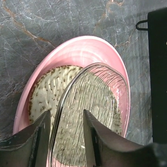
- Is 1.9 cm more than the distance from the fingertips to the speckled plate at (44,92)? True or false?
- false
